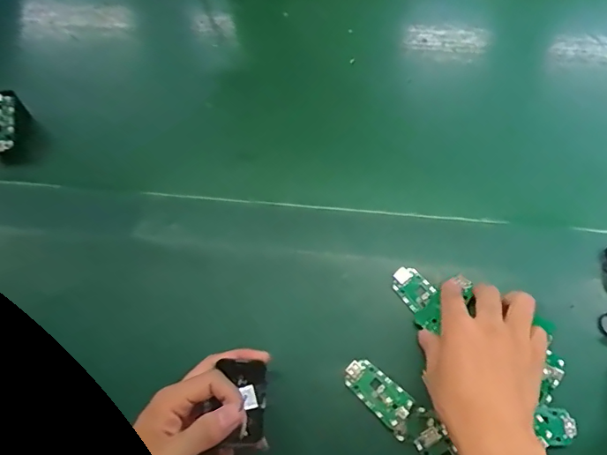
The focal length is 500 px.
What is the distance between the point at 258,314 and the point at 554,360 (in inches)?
11.17

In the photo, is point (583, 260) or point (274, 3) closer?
point (583, 260)

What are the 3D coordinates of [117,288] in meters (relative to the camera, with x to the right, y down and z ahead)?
(-0.200, 0.066, 0.555)

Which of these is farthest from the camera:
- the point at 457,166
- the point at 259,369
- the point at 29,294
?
the point at 457,166

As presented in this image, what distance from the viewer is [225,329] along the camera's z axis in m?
0.52

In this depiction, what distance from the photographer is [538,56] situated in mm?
838

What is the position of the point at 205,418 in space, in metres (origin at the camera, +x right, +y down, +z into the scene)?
(-0.072, 0.142, 0.374)

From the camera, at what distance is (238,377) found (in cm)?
41.8

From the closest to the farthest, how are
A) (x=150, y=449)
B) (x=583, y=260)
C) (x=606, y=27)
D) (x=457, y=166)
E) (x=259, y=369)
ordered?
(x=150, y=449) < (x=259, y=369) < (x=583, y=260) < (x=606, y=27) < (x=457, y=166)

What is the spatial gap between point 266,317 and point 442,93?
701mm

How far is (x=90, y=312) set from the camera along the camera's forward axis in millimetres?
548

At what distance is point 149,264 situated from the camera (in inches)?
21.93

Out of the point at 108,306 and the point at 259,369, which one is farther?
the point at 108,306

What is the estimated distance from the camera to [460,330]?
0.38 metres

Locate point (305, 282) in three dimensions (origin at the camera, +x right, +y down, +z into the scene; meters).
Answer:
(0.003, 0.056, 0.502)

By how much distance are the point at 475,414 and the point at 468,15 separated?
2.147ft

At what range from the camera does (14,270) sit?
0.55m

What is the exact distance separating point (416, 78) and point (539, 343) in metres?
0.70

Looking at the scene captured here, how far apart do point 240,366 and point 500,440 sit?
0.21m

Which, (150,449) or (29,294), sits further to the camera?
(29,294)

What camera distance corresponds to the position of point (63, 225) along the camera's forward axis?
1.842 ft

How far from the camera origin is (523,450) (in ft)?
1.04

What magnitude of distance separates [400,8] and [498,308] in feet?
1.78
